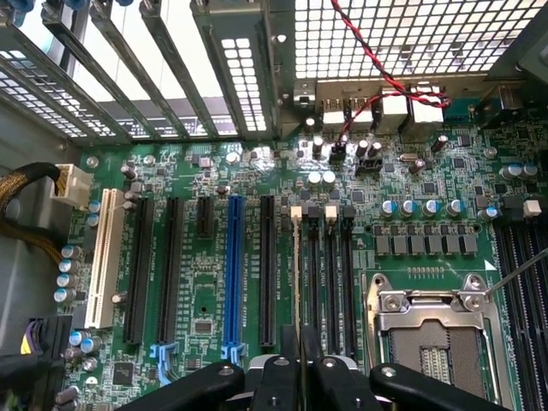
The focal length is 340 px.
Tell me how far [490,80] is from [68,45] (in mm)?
229

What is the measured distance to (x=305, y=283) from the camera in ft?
0.679

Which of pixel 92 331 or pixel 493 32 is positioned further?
pixel 92 331

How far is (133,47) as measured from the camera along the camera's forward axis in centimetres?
15.2

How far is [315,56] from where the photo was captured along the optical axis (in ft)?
0.604

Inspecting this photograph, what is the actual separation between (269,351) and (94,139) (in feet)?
0.610

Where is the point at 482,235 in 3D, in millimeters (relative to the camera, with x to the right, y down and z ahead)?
(130, 16, 208)

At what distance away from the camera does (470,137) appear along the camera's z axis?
0.739 feet

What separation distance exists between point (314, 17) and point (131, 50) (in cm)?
8.6

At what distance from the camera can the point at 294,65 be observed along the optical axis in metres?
0.192

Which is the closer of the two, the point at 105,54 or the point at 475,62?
the point at 475,62

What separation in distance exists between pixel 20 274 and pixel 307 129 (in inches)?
7.84

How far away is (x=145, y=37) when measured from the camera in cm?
15.0

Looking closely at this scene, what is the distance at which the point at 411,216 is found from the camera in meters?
0.214

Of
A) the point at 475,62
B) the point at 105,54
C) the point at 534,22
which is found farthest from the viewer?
the point at 105,54

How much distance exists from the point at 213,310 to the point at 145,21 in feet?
0.517

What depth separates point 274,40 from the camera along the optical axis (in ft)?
0.543

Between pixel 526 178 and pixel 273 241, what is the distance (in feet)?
0.546

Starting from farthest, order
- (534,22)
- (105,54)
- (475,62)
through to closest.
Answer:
(105,54) → (475,62) → (534,22)

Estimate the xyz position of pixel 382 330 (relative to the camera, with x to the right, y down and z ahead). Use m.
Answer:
(0.063, 0.070, 0.194)

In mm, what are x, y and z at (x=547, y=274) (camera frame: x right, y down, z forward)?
(161, 38, 196)

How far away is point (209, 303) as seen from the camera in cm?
21.0

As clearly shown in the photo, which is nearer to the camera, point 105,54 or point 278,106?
point 278,106
